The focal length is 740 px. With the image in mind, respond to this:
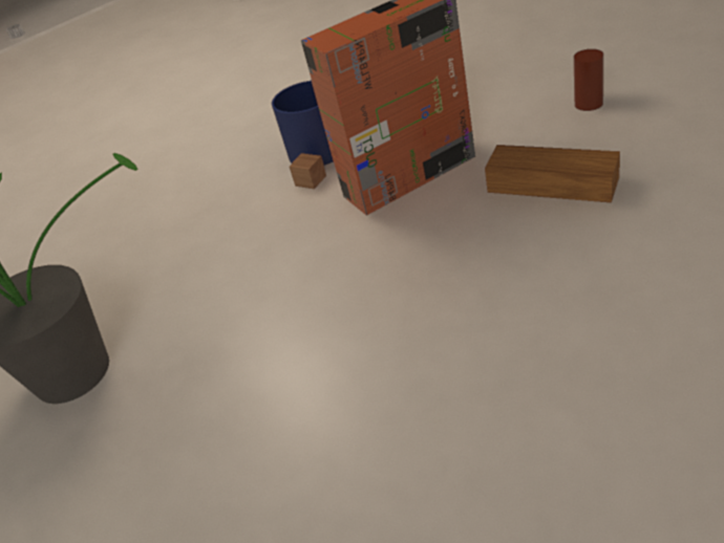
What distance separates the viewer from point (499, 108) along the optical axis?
3.289 ft

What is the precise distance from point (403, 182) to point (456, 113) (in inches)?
4.05

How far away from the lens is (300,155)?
0.96 m

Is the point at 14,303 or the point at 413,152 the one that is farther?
the point at 413,152

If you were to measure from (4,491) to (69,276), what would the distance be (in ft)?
0.68

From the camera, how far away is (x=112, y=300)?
857 millimetres

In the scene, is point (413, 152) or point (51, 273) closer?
point (51, 273)

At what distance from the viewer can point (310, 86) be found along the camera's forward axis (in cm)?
99.8

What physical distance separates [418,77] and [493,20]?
470 mm

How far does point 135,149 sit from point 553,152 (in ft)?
2.08

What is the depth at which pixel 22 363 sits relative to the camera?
0.69 metres

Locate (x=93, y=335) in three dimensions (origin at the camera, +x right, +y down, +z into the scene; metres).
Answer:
(-0.266, 0.064, 0.736)

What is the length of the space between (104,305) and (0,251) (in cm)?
23.9

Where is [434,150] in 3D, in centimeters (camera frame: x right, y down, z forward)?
(8.7, -14.5, 88.5)

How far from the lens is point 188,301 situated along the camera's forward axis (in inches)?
32.55

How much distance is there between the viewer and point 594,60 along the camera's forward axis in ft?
2.98

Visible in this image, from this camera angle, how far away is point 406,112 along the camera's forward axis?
32.90 inches

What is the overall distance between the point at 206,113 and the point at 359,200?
1.380 ft

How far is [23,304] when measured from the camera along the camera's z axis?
70.7cm

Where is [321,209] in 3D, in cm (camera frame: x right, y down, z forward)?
(-5.0, -7.7, 90.9)
